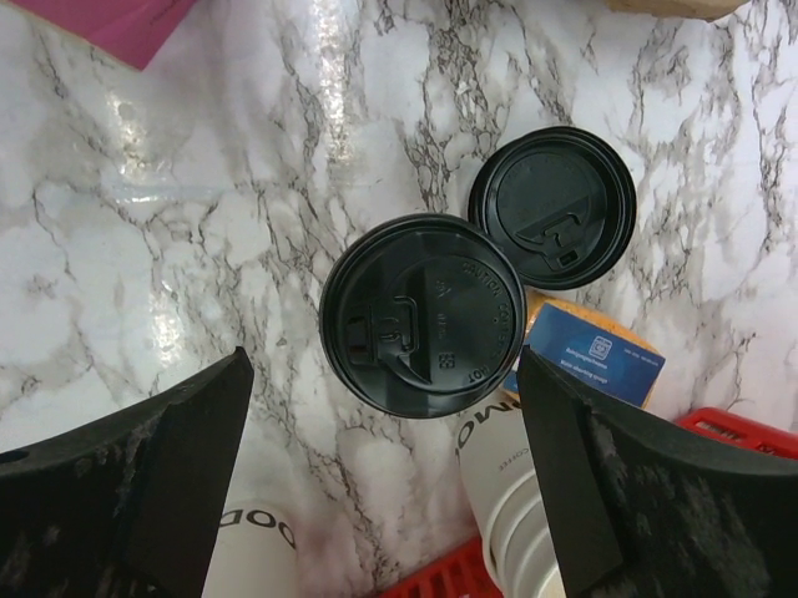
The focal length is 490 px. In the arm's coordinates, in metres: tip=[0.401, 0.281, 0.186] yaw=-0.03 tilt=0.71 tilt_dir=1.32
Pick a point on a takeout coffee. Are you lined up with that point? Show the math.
Takeout coffee: at (424, 315)
Where the gripper would land, going straight down: (364, 328)
Error right in the picture ≈ 0.026 m
Error up in the picture ≈ 0.004 m
Picture right, in the arm's axes = (cos(yaw), sin(yaw)) = (cos(-0.03), sin(-0.03)) = (1.000, -0.030)
Picture up, in the arm's axes = (-sin(yaw), cos(yaw)) = (0.030, 1.000)
Move = error right · picture right + error up · picture up = 0.026 · (1.000, -0.030) + 0.004 · (0.030, 1.000) = (0.026, 0.003) m
New position = tip + move = (0.401, 0.281) + (0.026, 0.003) = (0.427, 0.284) m
Distance to move = √(0.026² + 0.003²) = 0.026 m
Lined up (within 0.02 m)? 0.026 ≥ 0.02, so no
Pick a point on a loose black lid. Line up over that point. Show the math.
Loose black lid: at (552, 204)
Where the gripper would land, going straight down: (364, 328)
Error right in the picture ≈ 0.124 m
Error up in the picture ≈ 0.050 m
Picture right, in the arm's axes = (cos(yaw), sin(yaw)) = (cos(-0.03), sin(-0.03)) = (1.000, -0.030)
Picture up, in the arm's axes = (-sin(yaw), cos(yaw)) = (0.030, 1.000)
Move = error right · picture right + error up · picture up = 0.124 · (1.000, -0.030) + 0.050 · (0.030, 1.000) = (0.126, 0.046) m
New position = tip + move = (0.401, 0.281) + (0.126, 0.046) = (0.527, 0.327) m
Distance to move = √(0.126² + 0.046²) = 0.134 m
Lined up before moving (within 0.02 m)? 0.134 ≥ 0.02, so no
